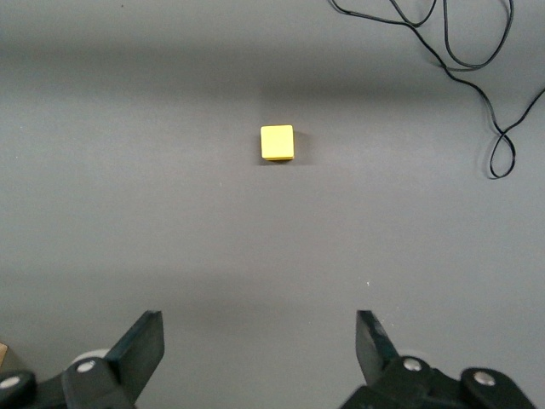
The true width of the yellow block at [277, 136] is 5 cm.
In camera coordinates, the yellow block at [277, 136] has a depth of 52 cm.
